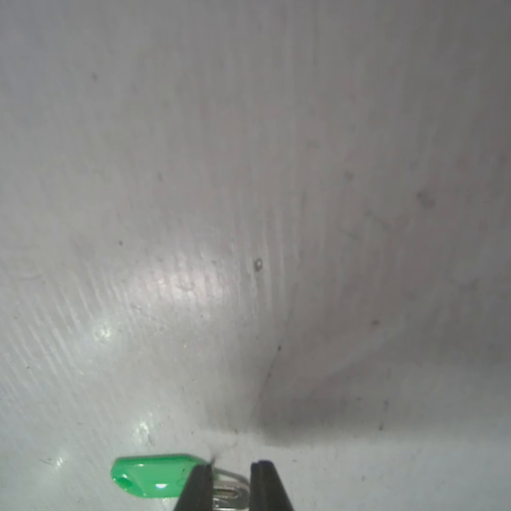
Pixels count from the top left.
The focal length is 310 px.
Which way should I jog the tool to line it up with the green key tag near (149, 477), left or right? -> left
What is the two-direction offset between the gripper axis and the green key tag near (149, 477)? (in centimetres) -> left 2.6cm, then down 2.5cm
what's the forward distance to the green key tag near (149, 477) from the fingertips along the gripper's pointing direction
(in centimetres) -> ~1.6cm
